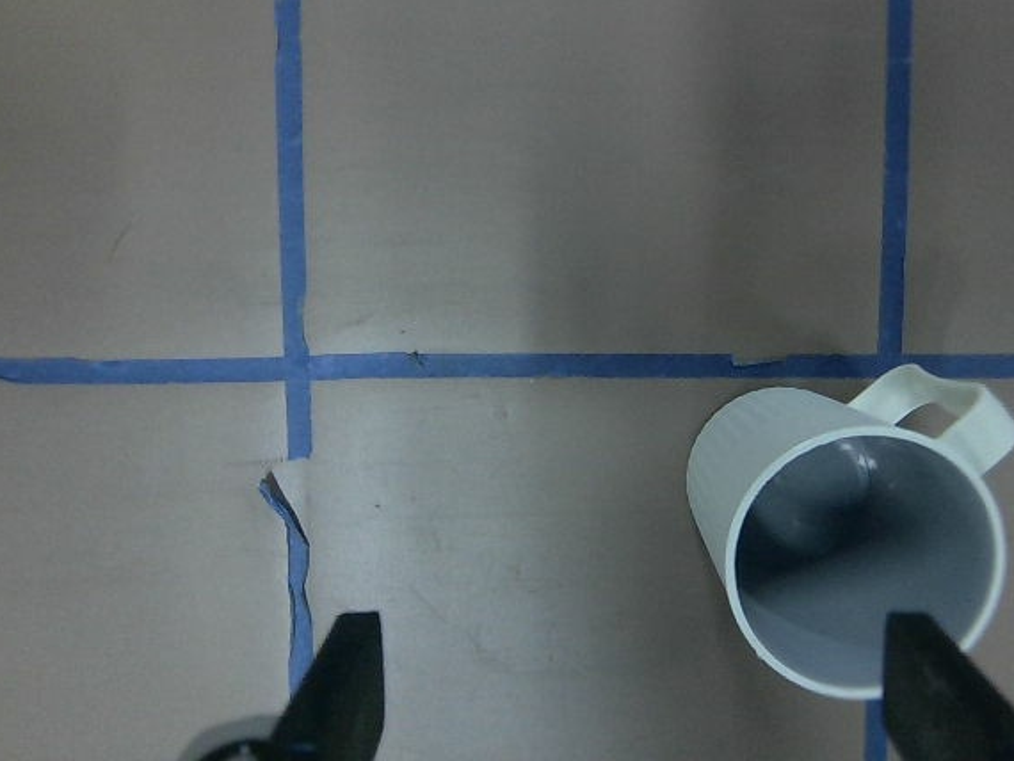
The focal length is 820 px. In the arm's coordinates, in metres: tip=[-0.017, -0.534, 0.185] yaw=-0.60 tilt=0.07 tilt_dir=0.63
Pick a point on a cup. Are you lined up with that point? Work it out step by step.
Cup: pixel (840, 516)
Where the gripper would land: (587, 456)
Gap right in the image ≈ 0.103 m
Gap up in the image ≈ -0.027 m
Image right, in the arm's axes = (cos(yaw), sin(yaw)) = (cos(-0.60), sin(-0.60)) = (0.825, -0.565)
Image up, in the arm's axes = (-sin(yaw), cos(yaw)) = (0.565, 0.825)
Move = gap right * image right + gap up * image up = 0.103 * (0.825, -0.565) + (-0.027) * (0.565, 0.825) = (0.070, -0.080) m
Target = tip + move = (-0.017, -0.534) + (0.070, -0.080) = (0.053, -0.614) m
Distance to move = sqrt(0.070^2 + (-0.080)^2) = 0.106 m
Lined up (within 0.02 m)? 0.106 >= 0.02, so no
